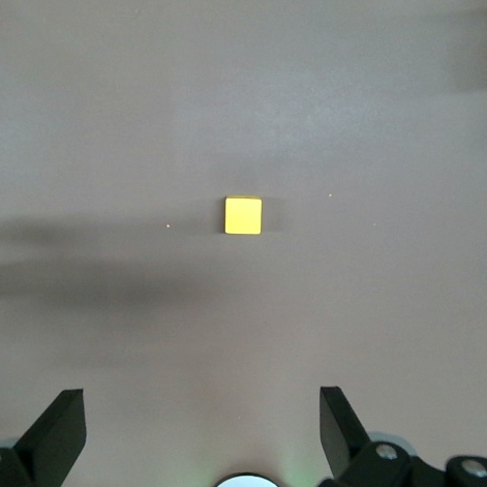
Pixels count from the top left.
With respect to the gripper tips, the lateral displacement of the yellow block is 1.4 inches to the right.
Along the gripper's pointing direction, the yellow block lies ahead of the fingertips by 15.9 inches.
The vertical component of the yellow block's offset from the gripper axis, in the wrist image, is 2.7 inches up.
